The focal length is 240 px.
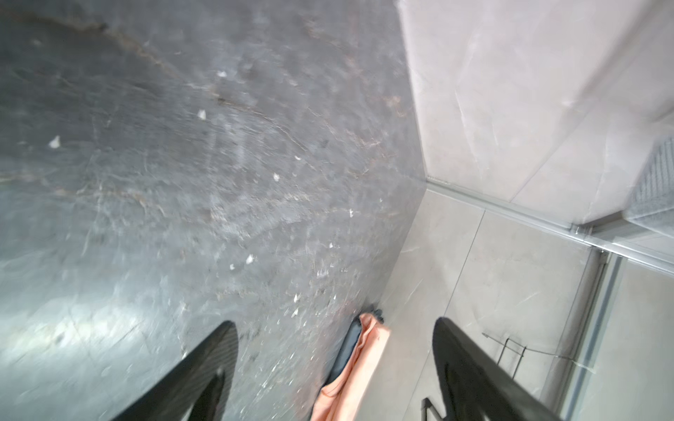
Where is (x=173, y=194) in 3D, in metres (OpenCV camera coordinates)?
(-0.092, -0.003, 0.132)

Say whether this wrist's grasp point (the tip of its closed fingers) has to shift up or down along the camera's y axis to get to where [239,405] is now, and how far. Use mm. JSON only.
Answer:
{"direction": "down", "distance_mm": 162}

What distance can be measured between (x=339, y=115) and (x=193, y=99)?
14.1cm

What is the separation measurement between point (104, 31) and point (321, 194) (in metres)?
0.189

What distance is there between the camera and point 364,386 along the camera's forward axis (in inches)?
22.41

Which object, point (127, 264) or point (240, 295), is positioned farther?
point (240, 295)

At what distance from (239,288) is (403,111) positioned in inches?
13.02

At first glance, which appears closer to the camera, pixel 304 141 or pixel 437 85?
pixel 304 141

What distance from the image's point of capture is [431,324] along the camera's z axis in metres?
0.714

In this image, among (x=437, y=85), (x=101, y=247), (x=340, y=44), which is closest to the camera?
(x=101, y=247)

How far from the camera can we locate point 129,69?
101 mm

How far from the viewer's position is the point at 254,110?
6.17 inches

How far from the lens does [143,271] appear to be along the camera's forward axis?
13.2 centimetres

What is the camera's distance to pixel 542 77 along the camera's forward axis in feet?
0.976

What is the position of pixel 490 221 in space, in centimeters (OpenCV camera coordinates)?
(47.1, 5.9, 71.8)

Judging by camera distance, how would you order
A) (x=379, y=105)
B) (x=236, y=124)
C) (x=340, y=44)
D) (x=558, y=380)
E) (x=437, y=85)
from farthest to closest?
(x=558, y=380) > (x=437, y=85) > (x=379, y=105) > (x=340, y=44) > (x=236, y=124)

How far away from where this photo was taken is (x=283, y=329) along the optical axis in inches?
11.22

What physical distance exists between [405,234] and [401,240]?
0.106 ft

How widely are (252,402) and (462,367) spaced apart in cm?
31.1

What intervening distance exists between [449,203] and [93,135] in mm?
832

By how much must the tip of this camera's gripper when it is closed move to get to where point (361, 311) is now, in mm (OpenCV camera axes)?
(62, 202, 483)

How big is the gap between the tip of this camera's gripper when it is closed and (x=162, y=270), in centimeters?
11.4

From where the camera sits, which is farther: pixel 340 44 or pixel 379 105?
pixel 379 105

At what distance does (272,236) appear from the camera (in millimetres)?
213

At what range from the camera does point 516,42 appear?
0.902 ft

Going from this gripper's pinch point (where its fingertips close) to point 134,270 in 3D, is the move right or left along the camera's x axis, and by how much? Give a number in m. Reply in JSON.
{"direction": "left", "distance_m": 0.109}

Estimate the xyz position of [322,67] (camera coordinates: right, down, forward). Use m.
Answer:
(-0.011, -0.103, 0.196)
